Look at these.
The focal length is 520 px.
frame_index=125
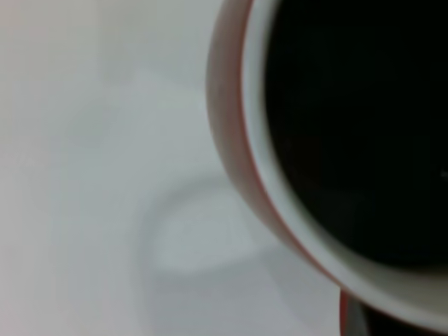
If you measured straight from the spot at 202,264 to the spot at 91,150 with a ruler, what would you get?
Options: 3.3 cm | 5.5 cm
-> 5.5 cm
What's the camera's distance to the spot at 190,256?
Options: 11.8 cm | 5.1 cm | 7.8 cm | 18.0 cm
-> 18.0 cm
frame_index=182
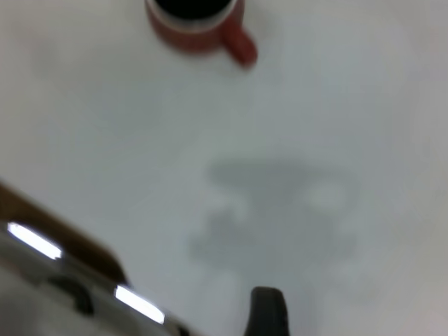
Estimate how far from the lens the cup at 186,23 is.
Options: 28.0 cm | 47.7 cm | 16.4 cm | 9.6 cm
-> 47.7 cm
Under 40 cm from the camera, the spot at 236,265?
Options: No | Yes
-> No
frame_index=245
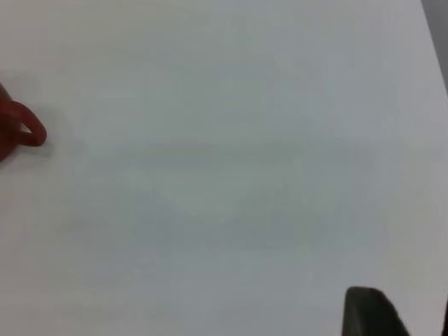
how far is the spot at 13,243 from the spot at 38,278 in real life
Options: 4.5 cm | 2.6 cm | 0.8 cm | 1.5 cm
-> 4.5 cm
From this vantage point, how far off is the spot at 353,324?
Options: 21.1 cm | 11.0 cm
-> 11.0 cm
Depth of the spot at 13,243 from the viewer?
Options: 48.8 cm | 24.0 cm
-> 48.8 cm
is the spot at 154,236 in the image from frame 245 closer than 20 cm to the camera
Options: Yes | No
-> No
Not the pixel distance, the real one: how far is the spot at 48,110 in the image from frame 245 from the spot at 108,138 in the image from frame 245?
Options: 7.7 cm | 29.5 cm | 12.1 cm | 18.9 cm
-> 7.7 cm
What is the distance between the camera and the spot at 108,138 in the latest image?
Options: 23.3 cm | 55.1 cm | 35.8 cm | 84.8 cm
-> 55.1 cm
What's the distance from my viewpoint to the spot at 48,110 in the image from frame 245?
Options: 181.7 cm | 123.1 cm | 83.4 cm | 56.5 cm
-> 56.5 cm
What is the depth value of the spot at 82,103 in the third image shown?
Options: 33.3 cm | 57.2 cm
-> 57.2 cm
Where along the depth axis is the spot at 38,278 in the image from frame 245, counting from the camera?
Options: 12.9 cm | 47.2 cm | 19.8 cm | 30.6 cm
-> 47.2 cm
